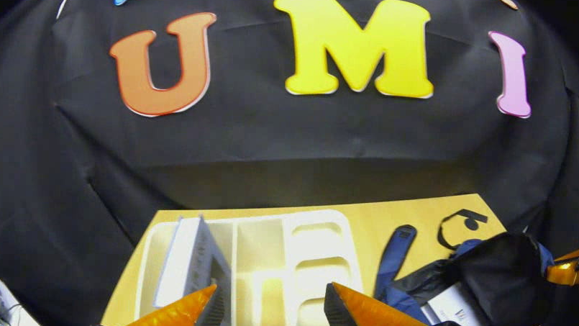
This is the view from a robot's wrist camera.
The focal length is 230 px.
Of the two, pixel (301, 240) and pixel (421, 137), which one is farther back?
a. pixel (421, 137)
b. pixel (301, 240)
a.
Of the two, pixel (155, 286) and pixel (334, 96), which one is farther back?
a. pixel (155, 286)
b. pixel (334, 96)
b.
Of the two, pixel (116, 174) and pixel (429, 295), which one is farther back?
a. pixel (429, 295)
b. pixel (116, 174)
b.
how far away is pixel (213, 145) from the camera in this shot
a. 1173 mm
b. 541 mm
b.
